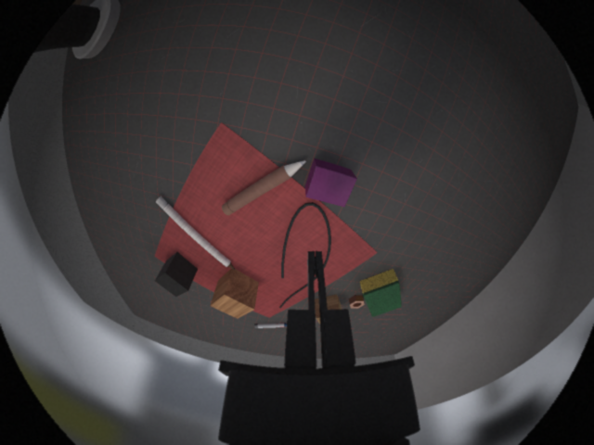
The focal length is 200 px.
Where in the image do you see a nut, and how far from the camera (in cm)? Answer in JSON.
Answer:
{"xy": [355, 299], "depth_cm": 31.6}

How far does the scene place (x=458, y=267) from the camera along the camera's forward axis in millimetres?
298

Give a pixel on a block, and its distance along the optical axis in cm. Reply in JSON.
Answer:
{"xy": [329, 183], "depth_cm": 17.4}

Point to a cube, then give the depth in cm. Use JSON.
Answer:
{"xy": [176, 274], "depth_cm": 24.2}

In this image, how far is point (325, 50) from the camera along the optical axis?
0.124m

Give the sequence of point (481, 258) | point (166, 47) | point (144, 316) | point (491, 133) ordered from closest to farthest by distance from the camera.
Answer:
point (166, 47) → point (491, 133) → point (481, 258) → point (144, 316)

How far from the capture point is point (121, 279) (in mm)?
334

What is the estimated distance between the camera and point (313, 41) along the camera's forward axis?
0.119m

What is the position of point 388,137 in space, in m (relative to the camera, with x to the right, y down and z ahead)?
(0.093, -0.087, 0.171)

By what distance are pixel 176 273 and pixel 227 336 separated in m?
0.330

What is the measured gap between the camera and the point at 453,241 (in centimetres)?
25.5

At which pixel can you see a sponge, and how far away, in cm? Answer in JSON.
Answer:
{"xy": [381, 292], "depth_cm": 27.1}

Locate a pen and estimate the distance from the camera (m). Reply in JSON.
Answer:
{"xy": [193, 232], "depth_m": 0.230}

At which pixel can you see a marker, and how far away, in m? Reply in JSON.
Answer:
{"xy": [261, 187], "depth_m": 0.189}

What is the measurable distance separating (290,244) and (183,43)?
0.268 m

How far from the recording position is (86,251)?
133.4 cm

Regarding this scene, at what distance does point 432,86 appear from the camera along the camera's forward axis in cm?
13.2

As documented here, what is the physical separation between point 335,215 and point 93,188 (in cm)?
38.7

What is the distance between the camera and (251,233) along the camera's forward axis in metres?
0.240

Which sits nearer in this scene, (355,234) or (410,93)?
(410,93)

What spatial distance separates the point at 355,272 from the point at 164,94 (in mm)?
344

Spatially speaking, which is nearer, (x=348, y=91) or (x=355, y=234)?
(x=348, y=91)

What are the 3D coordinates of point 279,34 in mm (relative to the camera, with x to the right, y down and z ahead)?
(-15, -166, 115)
